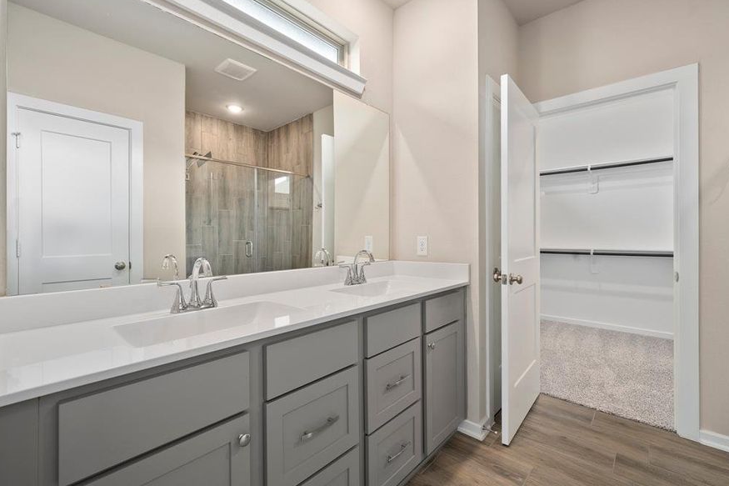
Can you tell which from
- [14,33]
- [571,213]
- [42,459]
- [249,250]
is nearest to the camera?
[42,459]

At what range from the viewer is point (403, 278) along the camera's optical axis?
85.4 inches

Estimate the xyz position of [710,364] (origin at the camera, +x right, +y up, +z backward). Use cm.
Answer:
(188, -66, -181)

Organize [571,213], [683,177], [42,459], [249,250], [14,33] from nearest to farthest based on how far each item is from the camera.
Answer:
[42,459], [14,33], [249,250], [683,177], [571,213]

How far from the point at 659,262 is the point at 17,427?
15.7ft

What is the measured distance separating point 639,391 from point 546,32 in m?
2.68

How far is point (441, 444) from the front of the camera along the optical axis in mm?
1801

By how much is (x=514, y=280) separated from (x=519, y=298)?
22 centimetres

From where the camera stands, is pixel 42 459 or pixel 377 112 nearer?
pixel 42 459

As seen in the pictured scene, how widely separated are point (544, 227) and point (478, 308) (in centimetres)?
289

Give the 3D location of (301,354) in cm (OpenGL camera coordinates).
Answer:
(-20, -36, -109)

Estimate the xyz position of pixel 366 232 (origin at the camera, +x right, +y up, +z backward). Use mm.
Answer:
(13, 70, -2180)

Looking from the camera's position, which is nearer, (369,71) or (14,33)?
(14,33)

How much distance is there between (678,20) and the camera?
6.28 feet

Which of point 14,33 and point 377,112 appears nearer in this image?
point 14,33

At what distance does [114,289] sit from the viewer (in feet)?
3.81

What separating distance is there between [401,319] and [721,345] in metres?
1.78

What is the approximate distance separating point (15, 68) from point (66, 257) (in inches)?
22.8

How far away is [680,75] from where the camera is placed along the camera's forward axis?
1.88 m

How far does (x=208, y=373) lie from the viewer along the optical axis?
34.6 inches

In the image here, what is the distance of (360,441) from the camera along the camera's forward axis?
130 cm

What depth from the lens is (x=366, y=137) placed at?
7.26ft

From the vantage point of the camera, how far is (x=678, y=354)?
1.89 metres
